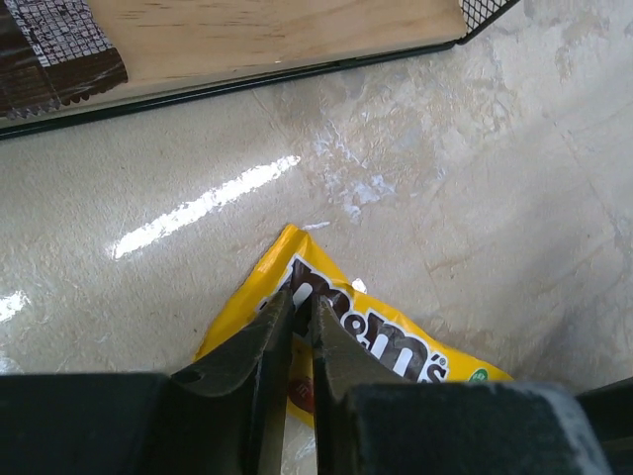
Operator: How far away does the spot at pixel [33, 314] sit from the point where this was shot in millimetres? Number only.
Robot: 128
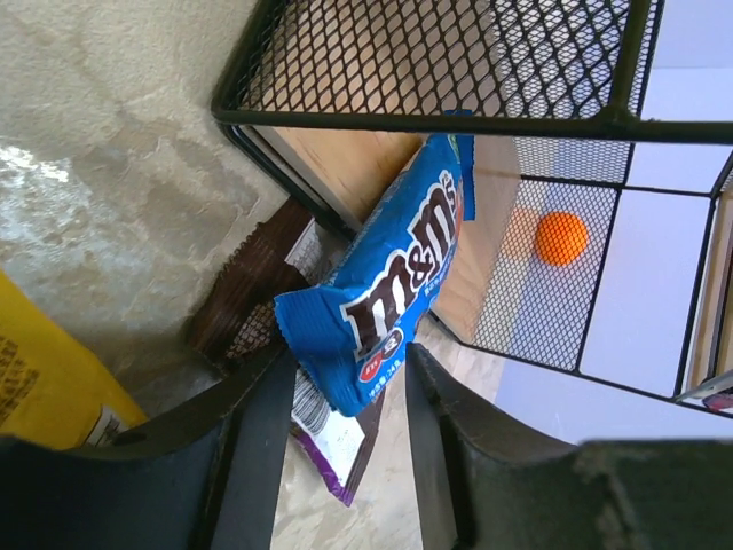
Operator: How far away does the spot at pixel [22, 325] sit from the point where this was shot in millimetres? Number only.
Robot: 81
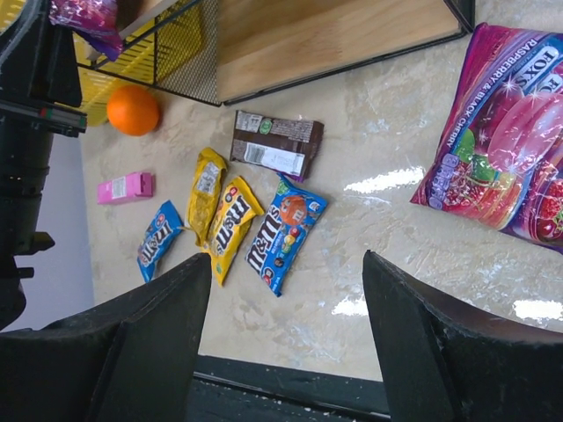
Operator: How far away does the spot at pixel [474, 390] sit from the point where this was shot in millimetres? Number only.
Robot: 61
